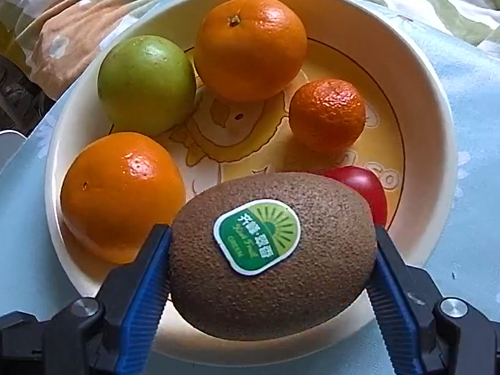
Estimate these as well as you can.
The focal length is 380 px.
the green apple at x=146, y=80 broader than 5 inches
Answer yes or no. -> No.
Next, the distance between the red tomato at x=355, y=174 and the green apple at x=146, y=80. I need it in inches. -> 4.2 inches.
How far from the camera would you say the green apple at x=146, y=80 is? I need it in inches. -> 6.8 inches.
